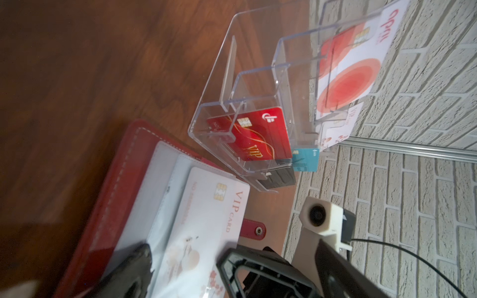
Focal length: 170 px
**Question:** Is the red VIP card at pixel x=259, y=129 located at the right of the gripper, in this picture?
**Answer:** yes

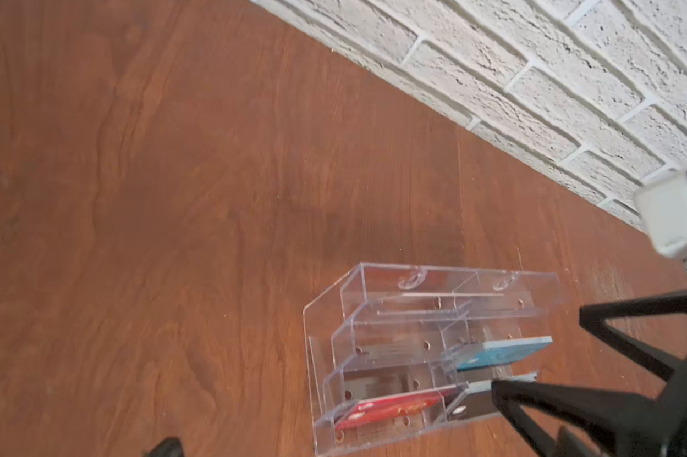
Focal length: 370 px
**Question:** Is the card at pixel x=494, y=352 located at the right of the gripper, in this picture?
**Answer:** yes

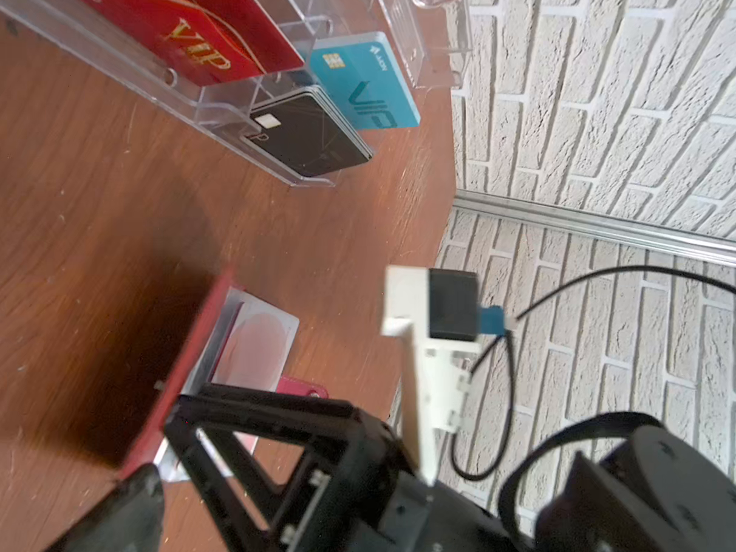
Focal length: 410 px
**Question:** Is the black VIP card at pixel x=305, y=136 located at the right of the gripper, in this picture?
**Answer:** no

